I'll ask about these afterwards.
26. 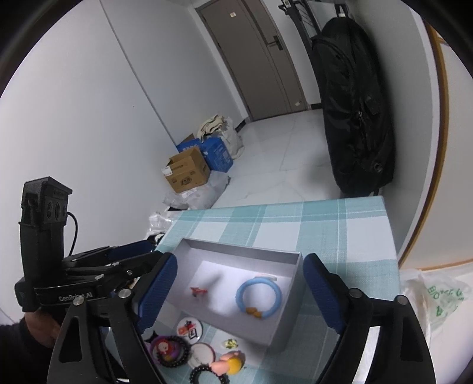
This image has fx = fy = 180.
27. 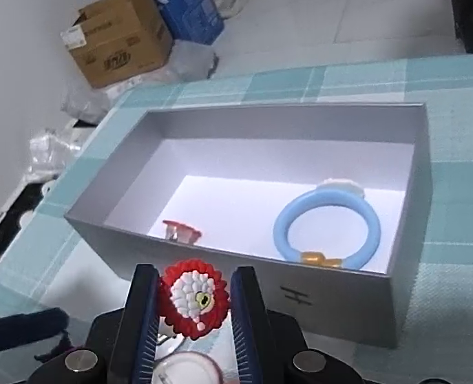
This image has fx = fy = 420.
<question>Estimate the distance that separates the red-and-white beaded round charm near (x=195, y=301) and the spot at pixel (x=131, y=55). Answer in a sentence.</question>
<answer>The segment joining the red-and-white beaded round charm near (x=195, y=301) and the spot at pixel (x=131, y=55) has a length of 3.8 feet.</answer>
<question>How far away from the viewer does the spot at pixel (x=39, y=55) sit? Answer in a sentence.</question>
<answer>The spot at pixel (x=39, y=55) appears at a camera distance of 3.7 feet.</answer>
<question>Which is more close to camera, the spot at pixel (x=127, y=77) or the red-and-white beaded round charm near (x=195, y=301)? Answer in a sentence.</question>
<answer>For the spot at pixel (x=127, y=77) versus the red-and-white beaded round charm near (x=195, y=301), closer to the camera is the red-and-white beaded round charm near (x=195, y=301).</answer>
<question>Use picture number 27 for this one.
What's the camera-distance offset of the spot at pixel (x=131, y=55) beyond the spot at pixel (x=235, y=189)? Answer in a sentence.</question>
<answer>The camera's distance to the spot at pixel (x=131, y=55) is greater than its distance to the spot at pixel (x=235, y=189) by 2.9 feet.</answer>
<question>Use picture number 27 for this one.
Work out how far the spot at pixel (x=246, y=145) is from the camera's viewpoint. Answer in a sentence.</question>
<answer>The distance from the camera to the spot at pixel (x=246, y=145) is 0.9 feet.</answer>
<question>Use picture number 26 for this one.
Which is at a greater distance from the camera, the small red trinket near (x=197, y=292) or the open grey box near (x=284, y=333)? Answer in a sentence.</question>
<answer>Looking at the small red trinket near (x=197, y=292) and the open grey box near (x=284, y=333), the one further back is the small red trinket.</answer>
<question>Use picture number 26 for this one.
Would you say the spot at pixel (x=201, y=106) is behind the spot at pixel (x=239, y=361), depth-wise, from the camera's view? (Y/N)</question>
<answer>Y.</answer>
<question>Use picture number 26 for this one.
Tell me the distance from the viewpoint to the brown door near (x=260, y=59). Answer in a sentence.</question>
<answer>The photo places the brown door near (x=260, y=59) at a depth of 5.7 feet.</answer>
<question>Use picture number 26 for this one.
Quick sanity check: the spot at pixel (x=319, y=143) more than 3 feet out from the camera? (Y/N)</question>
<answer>Y.</answer>
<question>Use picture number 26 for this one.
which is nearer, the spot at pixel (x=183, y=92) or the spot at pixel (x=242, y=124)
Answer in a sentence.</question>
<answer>Of the spot at pixel (x=242, y=124) and the spot at pixel (x=183, y=92), the one nearer the lens is the spot at pixel (x=183, y=92).</answer>
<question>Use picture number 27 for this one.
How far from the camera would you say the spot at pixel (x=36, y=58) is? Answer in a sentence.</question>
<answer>The distance from the camera to the spot at pixel (x=36, y=58) is 3.7 feet.</answer>
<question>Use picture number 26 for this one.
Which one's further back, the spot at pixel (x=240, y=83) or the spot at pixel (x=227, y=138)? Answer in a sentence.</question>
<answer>For the spot at pixel (x=240, y=83) versus the spot at pixel (x=227, y=138), the deeper object is the spot at pixel (x=240, y=83).</answer>
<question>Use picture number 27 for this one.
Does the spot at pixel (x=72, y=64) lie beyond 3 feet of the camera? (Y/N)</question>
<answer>Y.</answer>
